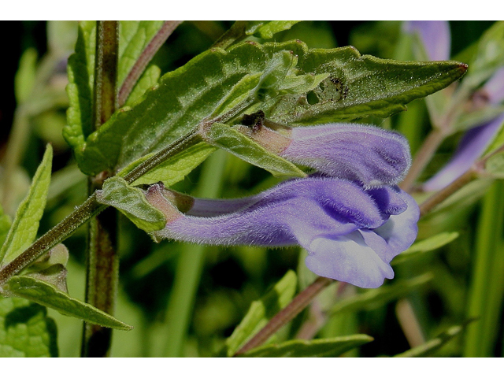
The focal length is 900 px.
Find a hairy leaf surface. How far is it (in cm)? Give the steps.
Position in the image: (256, 91)
Edges: (76, 151), (464, 66)
Span in pixels = √((464 − 76)² + (151 − 66)²) = 397 px
True span ≈ 1.2 cm
Depth = focal length × true span ÷ span in pixels = 900 × 1.2 ÷ 397 = 2.7 cm
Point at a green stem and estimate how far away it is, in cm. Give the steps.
Position in the image: (105, 220)
Edges: (98, 354), (107, 21)
Span in pixels = √((107 − 98)² + (354 − 21)²) = 333 px
True span ≈ 1.1 cm
Depth = focal length × true span ÷ span in pixels = 900 × 1.1 ÷ 333 = 3.0 cm
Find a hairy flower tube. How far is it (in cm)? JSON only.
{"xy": [305, 220], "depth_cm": 2.7}
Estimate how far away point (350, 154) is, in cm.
2.7
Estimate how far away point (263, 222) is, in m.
0.03
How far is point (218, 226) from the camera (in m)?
0.03
